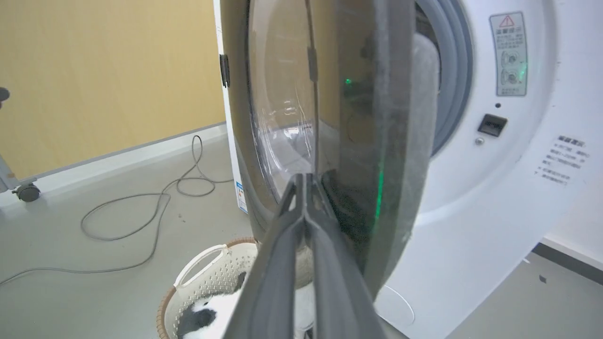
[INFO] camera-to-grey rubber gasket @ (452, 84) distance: 0.26 metres.
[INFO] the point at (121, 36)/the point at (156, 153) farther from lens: The point at (156, 153).
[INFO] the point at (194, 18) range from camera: 0.90 metres.
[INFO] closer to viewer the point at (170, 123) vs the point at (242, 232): The point at (242, 232).
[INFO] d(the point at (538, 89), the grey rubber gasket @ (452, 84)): 0.08 metres.
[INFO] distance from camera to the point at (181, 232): 0.69 metres.
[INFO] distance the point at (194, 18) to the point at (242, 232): 0.86 metres.
